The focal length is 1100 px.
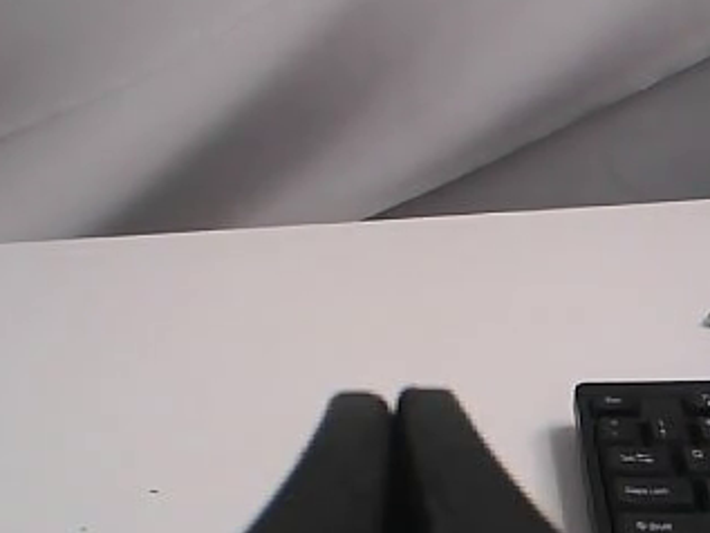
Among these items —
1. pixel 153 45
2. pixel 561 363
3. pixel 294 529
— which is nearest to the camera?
pixel 294 529

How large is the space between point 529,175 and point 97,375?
1.382 ft

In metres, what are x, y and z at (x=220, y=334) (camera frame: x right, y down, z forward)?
(-0.067, 0.034, 0.550)

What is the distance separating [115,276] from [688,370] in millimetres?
305

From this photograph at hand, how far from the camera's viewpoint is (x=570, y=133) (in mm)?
818

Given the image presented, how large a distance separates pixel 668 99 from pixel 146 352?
1.497 feet

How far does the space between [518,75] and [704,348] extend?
324 millimetres

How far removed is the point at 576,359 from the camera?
0.507 meters

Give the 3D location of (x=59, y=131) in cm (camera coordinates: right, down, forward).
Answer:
(-20.1, -9.2, 75.3)

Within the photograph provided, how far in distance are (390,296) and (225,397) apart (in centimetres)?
10.8

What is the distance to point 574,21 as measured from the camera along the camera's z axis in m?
0.757

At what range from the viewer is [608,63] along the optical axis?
780mm

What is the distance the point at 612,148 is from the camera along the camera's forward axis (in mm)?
829

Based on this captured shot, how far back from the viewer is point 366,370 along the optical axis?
51.5 cm

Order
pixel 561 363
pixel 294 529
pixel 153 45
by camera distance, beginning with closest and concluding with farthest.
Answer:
pixel 294 529, pixel 561 363, pixel 153 45

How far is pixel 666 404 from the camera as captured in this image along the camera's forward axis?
0.418 metres

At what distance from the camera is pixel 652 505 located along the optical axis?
1.236 ft

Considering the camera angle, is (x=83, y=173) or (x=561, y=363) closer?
(x=561, y=363)

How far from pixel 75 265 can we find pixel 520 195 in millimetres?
368

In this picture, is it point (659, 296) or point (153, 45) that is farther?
point (153, 45)

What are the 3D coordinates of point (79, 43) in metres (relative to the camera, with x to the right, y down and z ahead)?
(-0.180, -0.146, 0.721)

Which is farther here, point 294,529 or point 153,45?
point 153,45

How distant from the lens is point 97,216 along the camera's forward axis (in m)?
0.787
